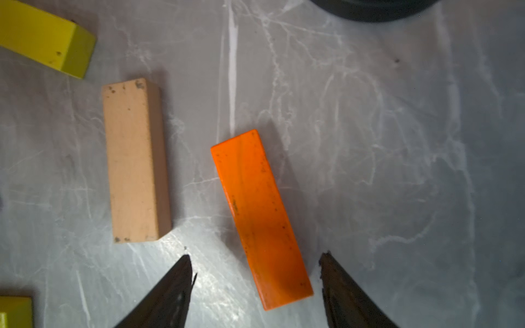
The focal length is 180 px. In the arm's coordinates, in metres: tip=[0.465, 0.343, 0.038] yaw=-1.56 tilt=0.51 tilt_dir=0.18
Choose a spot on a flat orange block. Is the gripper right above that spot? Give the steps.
Flat orange block: at (262, 219)
Spot straight below the gripper: (259, 257)
Gap right in the picture ≈ 0.001 m
Gap up in the picture ≈ 0.020 m
Picture right, in the arm's axes = (cos(yaw), sin(yaw)) = (cos(-1.56), sin(-1.56)) = (0.011, -1.000)
Picture up, in the arm's axes = (-sin(yaw), cos(yaw)) = (1.000, 0.011)
Move = gap right * picture right + gap up * picture up = 0.001 * (0.011, -1.000) + 0.020 * (1.000, 0.011) = (0.020, -0.001) m
Goal = tip + move = (0.465, 0.343) + (0.020, -0.001) = (0.485, 0.342) m
Length of the move = sqrt(0.020^2 + (-0.001)^2) = 0.02002 m
Lined up (within 0.02 m)? 0.02002 >= 0.02, so no
